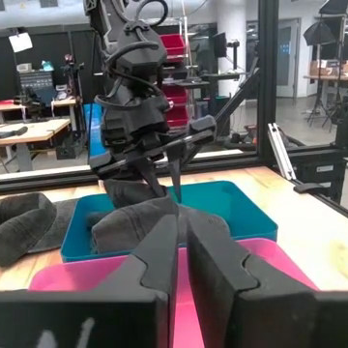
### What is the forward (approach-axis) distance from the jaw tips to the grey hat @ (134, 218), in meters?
It's 0.243m.

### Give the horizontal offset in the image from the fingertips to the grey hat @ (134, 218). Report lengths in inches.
Best guess: 1.4in to the left.

